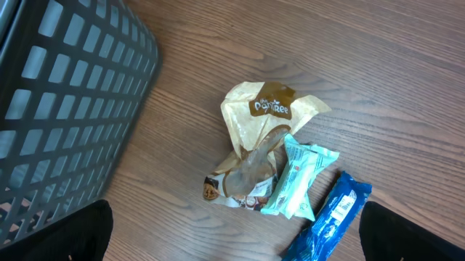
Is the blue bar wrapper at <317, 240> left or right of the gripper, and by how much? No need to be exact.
12 centimeters to the right.
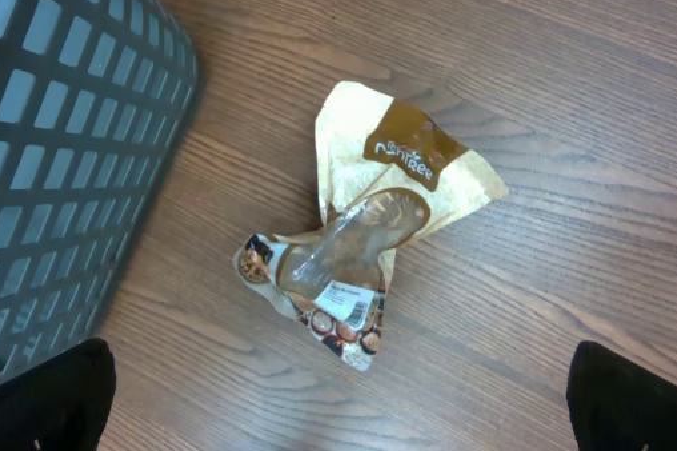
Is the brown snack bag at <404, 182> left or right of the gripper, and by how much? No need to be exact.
5 centimeters to the right.
